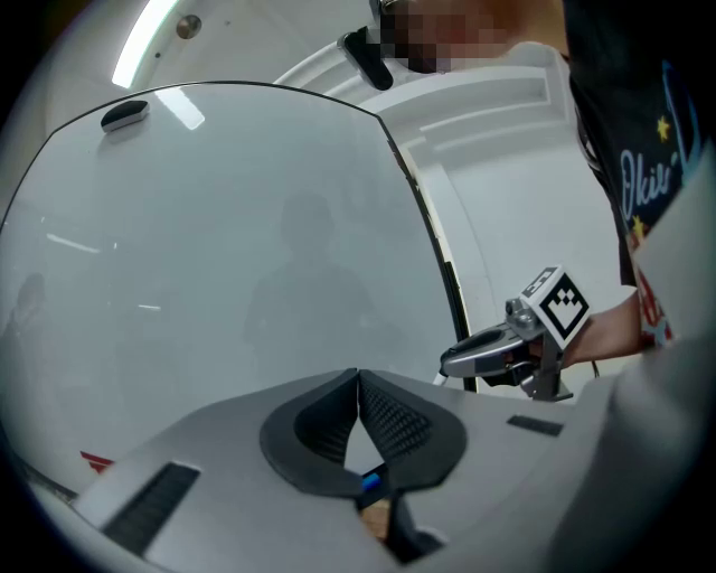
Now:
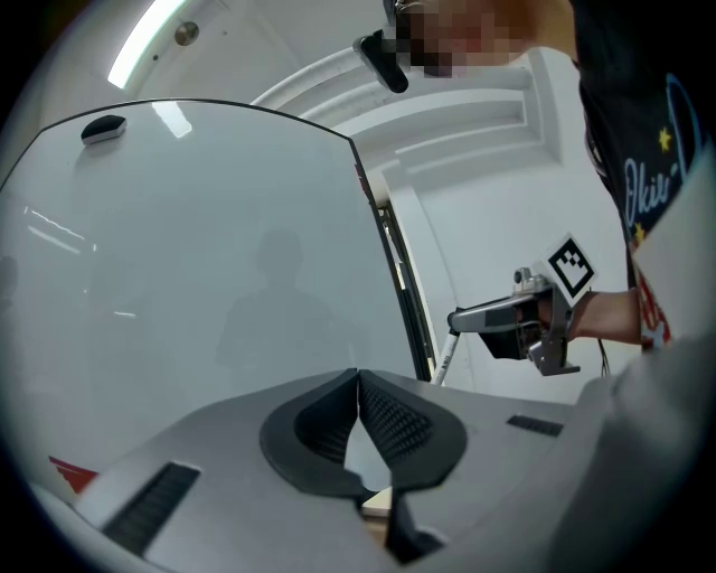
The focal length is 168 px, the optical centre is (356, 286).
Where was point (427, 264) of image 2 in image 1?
[460, 242]
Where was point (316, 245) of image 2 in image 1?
[365, 217]
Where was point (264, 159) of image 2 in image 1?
[303, 134]
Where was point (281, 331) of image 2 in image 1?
[341, 301]
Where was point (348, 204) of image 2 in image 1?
[388, 179]
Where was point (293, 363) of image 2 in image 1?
[354, 332]
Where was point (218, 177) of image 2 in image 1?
[260, 151]
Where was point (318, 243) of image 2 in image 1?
[367, 215]
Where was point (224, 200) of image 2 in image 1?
[271, 173]
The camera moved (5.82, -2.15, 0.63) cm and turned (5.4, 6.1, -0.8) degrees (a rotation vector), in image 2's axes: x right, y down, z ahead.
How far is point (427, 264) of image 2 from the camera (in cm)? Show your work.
Same point in image 1: (460, 242)
Lens distortion: too large to triangulate
Depth: about 63.7 cm
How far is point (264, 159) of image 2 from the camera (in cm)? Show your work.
Same point in image 1: (303, 134)
Lens distortion: too large to triangulate
Depth: about 27.9 cm
